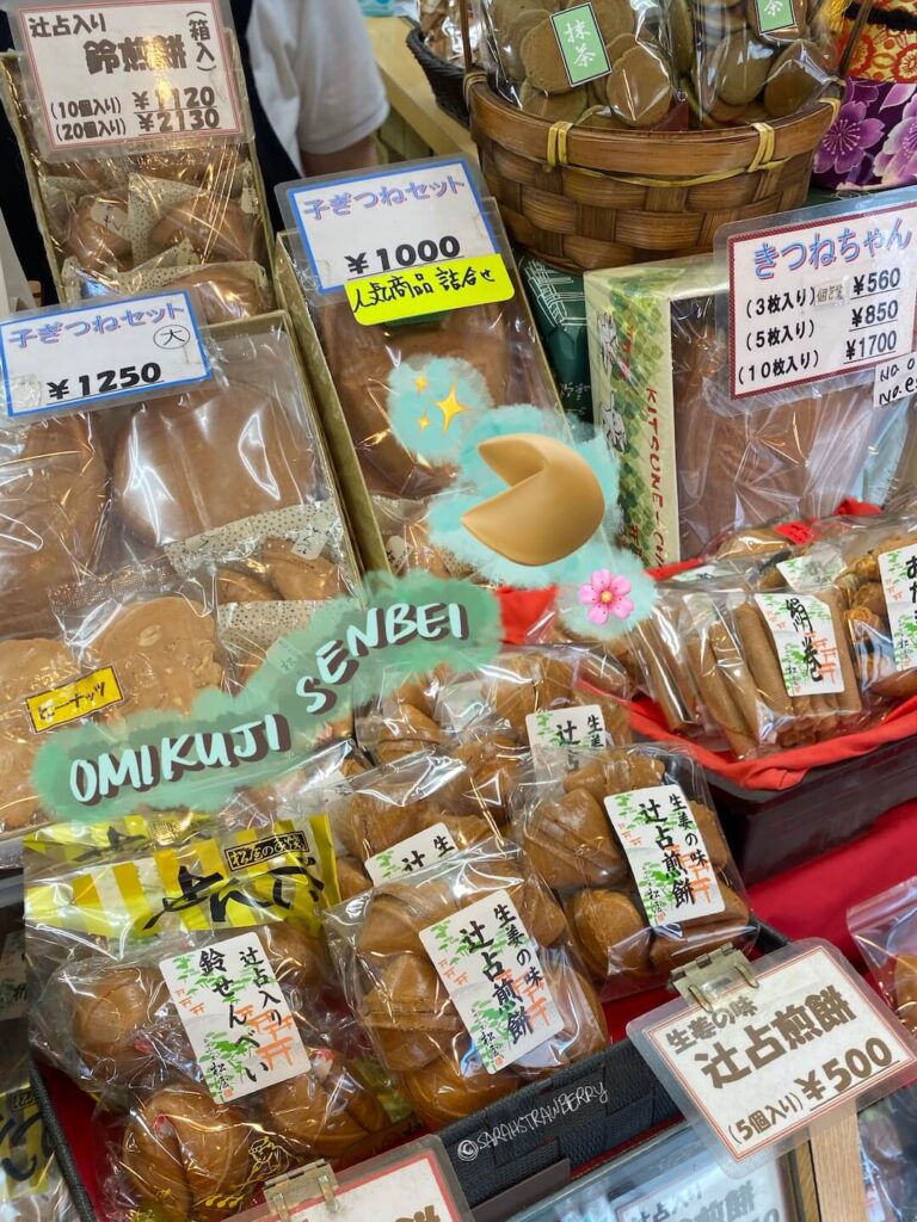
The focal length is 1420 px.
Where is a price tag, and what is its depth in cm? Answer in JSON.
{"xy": [391, 221], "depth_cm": 111.9}
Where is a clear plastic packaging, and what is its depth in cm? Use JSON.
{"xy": [466, 980], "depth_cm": 80.0}
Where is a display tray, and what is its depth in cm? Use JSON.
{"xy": [516, 1119], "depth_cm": 77.5}
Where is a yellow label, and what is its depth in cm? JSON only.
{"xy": [429, 289], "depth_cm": 111.5}
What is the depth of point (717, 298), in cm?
105.5
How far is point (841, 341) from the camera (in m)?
1.097
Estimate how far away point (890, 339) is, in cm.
111.7
